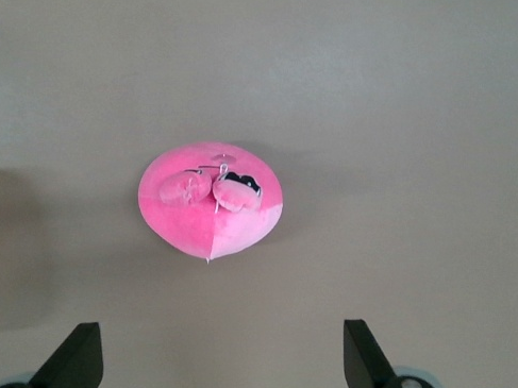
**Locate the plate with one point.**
I can't answer that: there isn't a plate in the photo.

**Give the pixel coordinates of the toy.**
column 211, row 202

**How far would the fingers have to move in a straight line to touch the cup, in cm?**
No cup in view, so I can't say.

